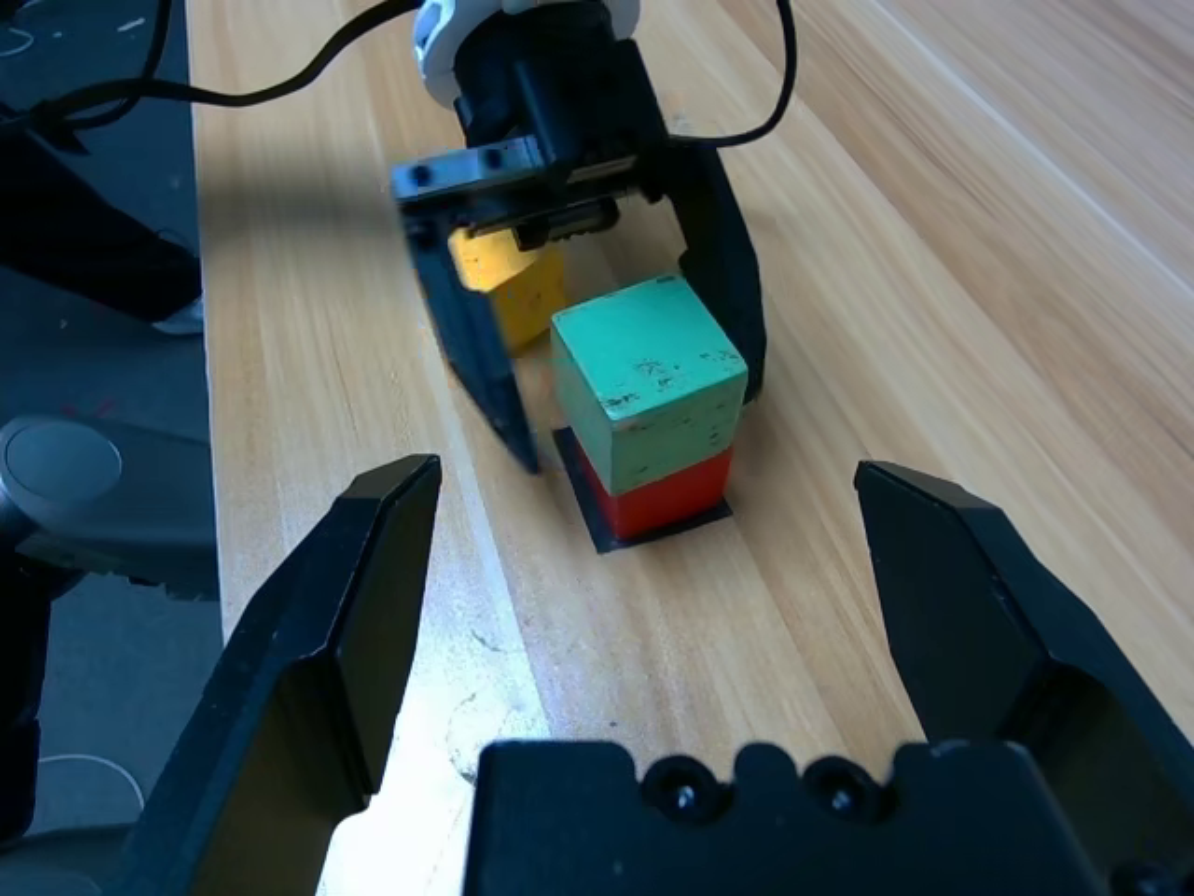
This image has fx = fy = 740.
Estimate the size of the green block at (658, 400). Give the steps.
True size: about 5.9 cm
Endpoints: (618, 289), (685, 472)
Size in pixels = sqrt((685 - 618)^2 + (472 - 289)^2) = 195 px
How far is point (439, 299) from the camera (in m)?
0.21
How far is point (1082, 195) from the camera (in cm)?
33.0
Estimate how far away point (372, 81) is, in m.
0.41
